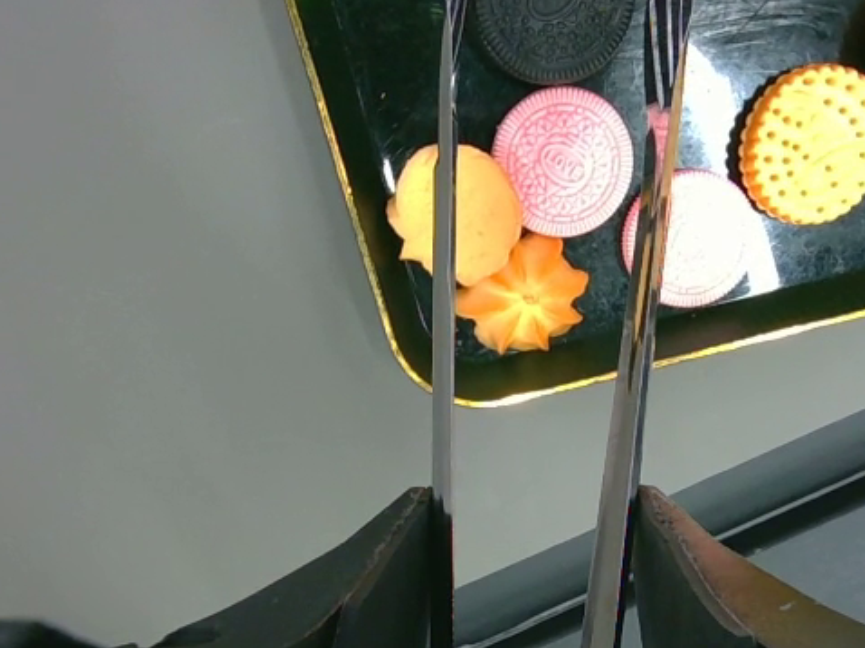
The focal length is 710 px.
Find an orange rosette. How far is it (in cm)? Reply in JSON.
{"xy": [523, 290], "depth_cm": 22.7}
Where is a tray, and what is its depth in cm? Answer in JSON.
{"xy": [375, 69], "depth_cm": 21.1}
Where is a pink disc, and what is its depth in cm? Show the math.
Pixel: (561, 160)
Endpoints: (536, 93), (598, 226)
Span in the image = √((598 − 536)² + (226 − 93)²) = 147 px
Real span ≈ 4.4 cm
Depth = focal length × real span / span in the image = 710 × 4.4 / 147 = 21.3 cm
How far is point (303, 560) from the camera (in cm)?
27.2
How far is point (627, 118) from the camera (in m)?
0.222
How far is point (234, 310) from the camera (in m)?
0.235
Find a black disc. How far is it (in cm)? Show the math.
Pixel: (552, 24)
Endpoints: (469, 31), (627, 31)
Span in the image = 627 − 469 = 158 px
Real span ≈ 4.8 cm
Depth = focal length × real span / span in the image = 710 × 4.8 / 158 = 21.6 cm
